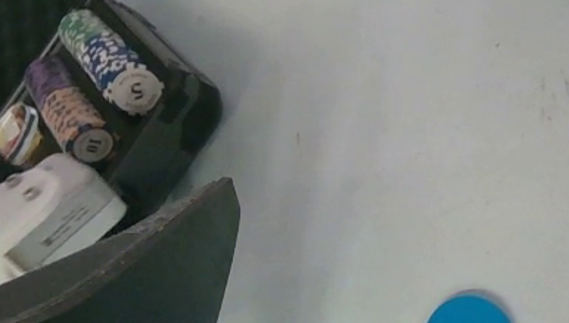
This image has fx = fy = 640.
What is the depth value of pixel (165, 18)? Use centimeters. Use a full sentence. The z-distance from the camera to pixel (165, 18) is 62.8 centimeters.
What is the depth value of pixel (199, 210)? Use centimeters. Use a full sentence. The z-distance from the camera to pixel (199, 210) is 13.2 centimeters.
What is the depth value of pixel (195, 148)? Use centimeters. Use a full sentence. The z-distance from the camera to pixel (195, 148) is 50.1 centimeters.
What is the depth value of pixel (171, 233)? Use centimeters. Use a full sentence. The z-distance from the camera to pixel (171, 233) is 11.8 centimeters.
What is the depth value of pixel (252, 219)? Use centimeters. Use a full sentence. The z-distance from the camera to pixel (252, 219) is 44.5 centimeters.
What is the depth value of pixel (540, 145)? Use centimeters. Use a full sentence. The z-distance from the camera to pixel (540, 145) is 31.2 centimeters.
